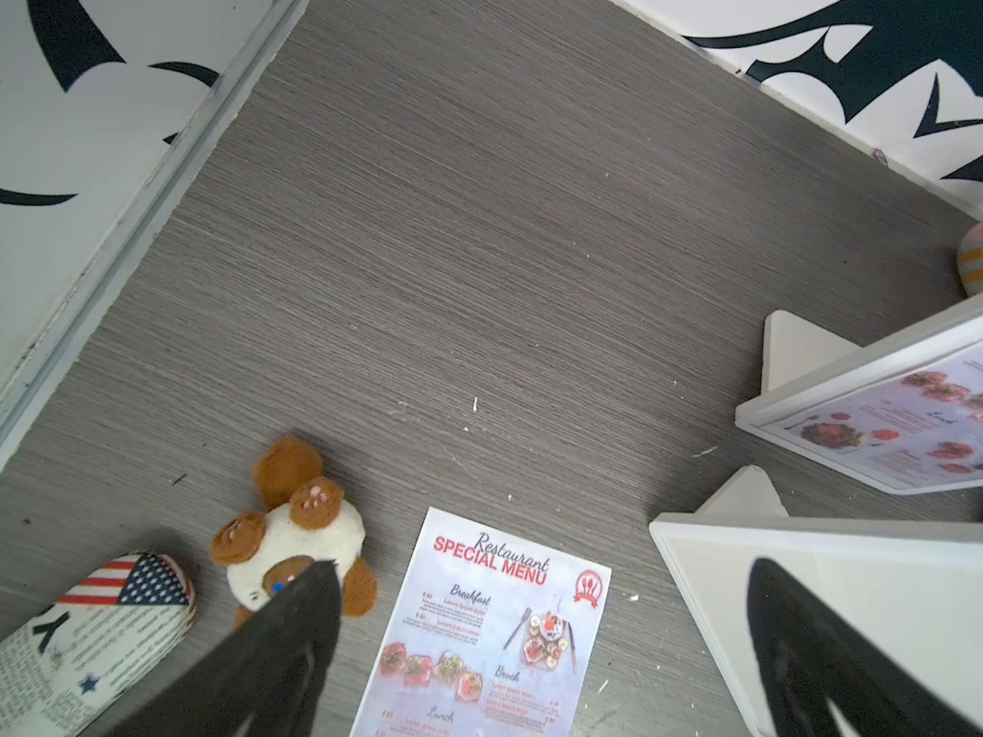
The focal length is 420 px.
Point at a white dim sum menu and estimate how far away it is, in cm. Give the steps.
Position in the image: (480, 668)
Endpoints: (390, 621), (581, 687)
Span in the image = √((581 - 390)² + (687 - 621)²) = 202 px
True span ≈ 13.5 cm
Depth = focal length × true span / span in the image = 420 × 13.5 / 202 = 28.1 cm
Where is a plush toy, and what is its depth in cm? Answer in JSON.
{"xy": [268, 545], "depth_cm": 23.6}
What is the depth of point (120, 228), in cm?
32.9
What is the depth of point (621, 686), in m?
0.29
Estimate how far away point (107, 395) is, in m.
0.27
